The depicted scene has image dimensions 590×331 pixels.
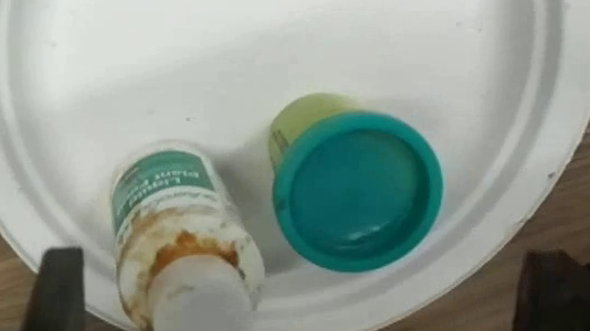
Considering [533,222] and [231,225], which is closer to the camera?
[231,225]

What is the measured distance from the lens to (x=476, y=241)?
12.24 inches

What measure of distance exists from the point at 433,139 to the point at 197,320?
137 mm

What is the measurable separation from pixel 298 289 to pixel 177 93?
88mm

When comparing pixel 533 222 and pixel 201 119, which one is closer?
pixel 201 119

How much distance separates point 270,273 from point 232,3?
10.3 centimetres

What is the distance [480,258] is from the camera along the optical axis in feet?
1.024

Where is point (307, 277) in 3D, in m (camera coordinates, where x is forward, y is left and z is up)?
(0.312, -0.004, -0.042)

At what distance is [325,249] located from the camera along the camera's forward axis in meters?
0.256

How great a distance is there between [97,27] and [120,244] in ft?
0.273

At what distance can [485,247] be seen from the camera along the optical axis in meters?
0.311

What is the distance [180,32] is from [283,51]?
37 millimetres

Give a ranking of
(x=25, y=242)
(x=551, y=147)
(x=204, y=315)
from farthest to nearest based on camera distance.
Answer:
(x=551, y=147) → (x=25, y=242) → (x=204, y=315)

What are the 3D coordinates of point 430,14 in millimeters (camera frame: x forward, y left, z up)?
(294, -46, 52)

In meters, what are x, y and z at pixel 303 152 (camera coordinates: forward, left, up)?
(0.243, -0.002, 0.004)

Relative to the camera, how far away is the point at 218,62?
284 mm

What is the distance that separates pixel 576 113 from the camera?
0.972 ft

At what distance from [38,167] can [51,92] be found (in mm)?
27

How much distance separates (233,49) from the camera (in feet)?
0.929

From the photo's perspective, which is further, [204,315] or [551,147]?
[551,147]

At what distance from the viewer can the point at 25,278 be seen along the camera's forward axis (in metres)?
0.295

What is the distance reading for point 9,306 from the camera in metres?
0.298

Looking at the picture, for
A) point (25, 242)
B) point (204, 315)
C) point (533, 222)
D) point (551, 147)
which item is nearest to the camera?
point (204, 315)
